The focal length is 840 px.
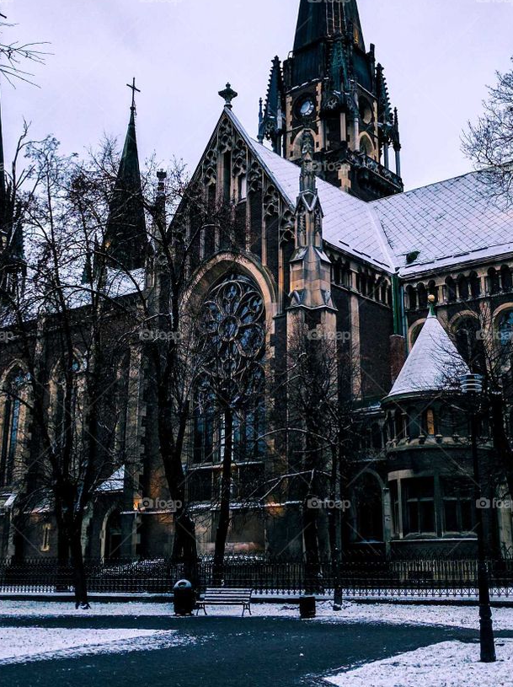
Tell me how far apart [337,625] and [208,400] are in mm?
15243

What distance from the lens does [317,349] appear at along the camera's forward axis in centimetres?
3338

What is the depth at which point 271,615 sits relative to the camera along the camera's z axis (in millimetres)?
22728

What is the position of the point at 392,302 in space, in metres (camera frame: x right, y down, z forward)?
(6.85, -2.09, 41.85)

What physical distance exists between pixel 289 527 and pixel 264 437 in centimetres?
374

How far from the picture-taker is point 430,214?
151ft

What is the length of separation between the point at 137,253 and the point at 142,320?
8.19 metres

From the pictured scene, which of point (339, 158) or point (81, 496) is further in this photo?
point (339, 158)

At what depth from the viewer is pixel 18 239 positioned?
34.0 metres

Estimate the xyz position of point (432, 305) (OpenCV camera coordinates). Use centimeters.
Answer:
(760, -164, 3571)

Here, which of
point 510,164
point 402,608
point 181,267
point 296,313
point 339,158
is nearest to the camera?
point 510,164

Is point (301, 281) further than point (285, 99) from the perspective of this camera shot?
No

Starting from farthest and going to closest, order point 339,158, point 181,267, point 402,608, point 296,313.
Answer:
1. point 339,158
2. point 296,313
3. point 181,267
4. point 402,608

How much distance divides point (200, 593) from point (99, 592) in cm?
692

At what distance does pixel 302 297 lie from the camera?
36.1 meters

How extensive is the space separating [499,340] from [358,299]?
747 centimetres

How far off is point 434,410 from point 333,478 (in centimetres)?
527

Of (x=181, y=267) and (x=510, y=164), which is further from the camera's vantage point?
(x=181, y=267)

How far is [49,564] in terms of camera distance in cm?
3416

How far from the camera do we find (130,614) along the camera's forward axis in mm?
23927

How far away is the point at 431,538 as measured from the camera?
30.6m

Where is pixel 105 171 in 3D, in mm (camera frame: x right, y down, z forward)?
(-4862, -5567, 27104)

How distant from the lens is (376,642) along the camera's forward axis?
15.1m
